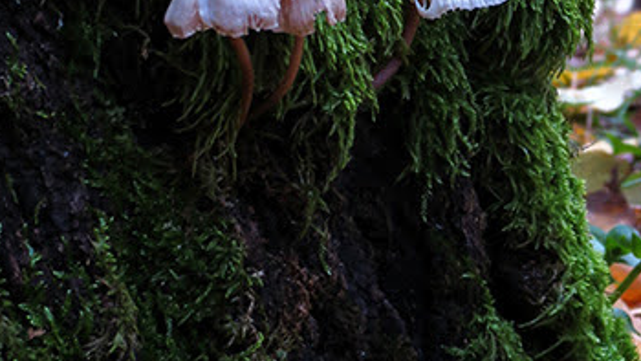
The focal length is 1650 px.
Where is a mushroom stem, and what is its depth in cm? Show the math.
Location: (403, 48)
Endpoints: (378, 88), (416, 8)
Span in the image = sqrt((416 - 378)**2 + (88 - 8)**2) = 89 px
Physical span ~ 2.0 cm
Distance = focal length * physical span / span in the image = 1650 * 2.0 / 89 = 37.1 cm
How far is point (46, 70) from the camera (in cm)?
33.1
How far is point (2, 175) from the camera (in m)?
0.325
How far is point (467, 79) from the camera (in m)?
0.393
